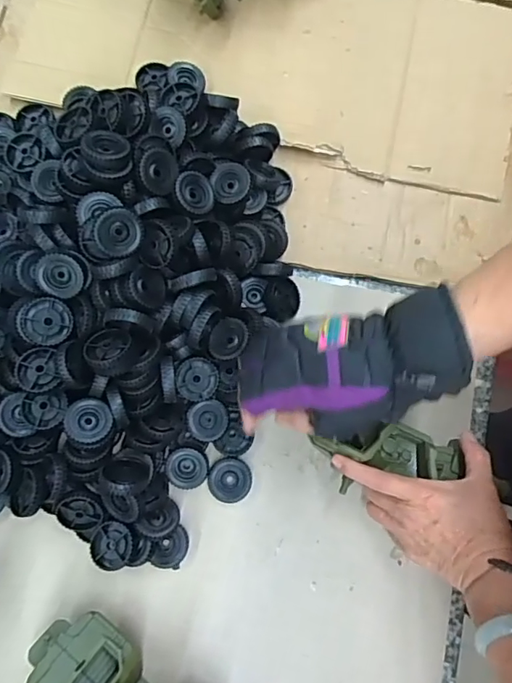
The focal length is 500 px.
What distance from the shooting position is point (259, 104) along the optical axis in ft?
1.917

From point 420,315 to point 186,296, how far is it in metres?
0.219

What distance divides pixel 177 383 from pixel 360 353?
8.02 inches

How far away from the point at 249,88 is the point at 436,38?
0.795 ft

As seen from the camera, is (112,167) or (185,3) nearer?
(112,167)

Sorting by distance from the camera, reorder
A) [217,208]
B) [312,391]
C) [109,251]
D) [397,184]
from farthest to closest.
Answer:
[397,184] → [217,208] → [109,251] → [312,391]

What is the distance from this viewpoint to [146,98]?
20.15 inches

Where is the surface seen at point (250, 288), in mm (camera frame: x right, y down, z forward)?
(-6, -57, 543)

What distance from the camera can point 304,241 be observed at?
22.32 inches

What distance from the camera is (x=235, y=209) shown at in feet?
1.730

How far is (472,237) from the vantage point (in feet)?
1.857

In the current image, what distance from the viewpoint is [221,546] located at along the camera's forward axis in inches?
19.96

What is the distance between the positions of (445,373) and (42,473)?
379 millimetres

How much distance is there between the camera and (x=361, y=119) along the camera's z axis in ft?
1.933

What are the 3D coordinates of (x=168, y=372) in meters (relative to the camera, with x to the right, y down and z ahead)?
(-0.084, 0.030, 0.484)

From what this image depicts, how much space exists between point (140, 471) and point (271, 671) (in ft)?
0.771

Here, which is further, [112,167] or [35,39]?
[35,39]

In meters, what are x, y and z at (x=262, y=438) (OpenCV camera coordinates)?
(0.007, 0.101, 0.528)

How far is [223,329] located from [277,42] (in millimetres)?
377

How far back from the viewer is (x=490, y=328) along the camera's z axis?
35.1cm

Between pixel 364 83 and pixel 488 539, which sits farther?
pixel 364 83

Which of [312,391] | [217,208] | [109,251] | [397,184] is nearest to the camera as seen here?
[312,391]

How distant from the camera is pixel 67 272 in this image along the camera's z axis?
471 millimetres
